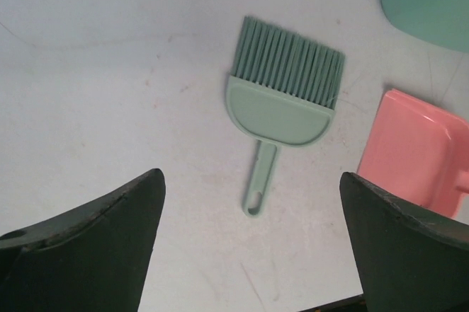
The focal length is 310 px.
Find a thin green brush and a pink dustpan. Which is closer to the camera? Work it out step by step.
Thin green brush: pixel (287, 68), depth ~ 31.7 cm
Pink dustpan: pixel (419, 159), depth ~ 37.2 cm
Depths: 31.7 < 37.2
Answer: thin green brush
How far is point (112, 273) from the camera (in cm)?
9.5
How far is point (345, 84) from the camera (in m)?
0.338
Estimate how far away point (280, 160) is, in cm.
32.5
